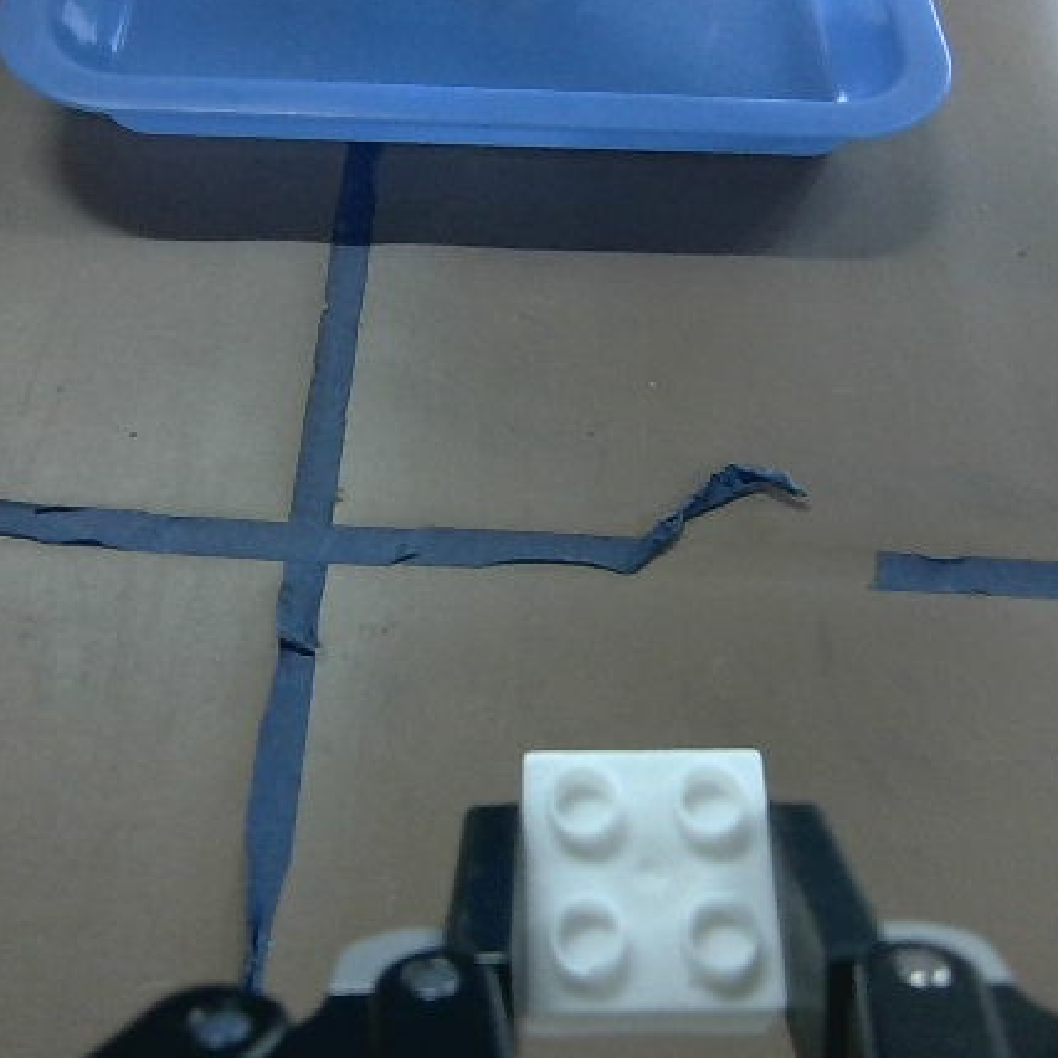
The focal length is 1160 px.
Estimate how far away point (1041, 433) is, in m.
0.30
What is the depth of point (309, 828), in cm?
23.6
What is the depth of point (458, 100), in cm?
30.2
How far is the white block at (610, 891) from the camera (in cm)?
13.1
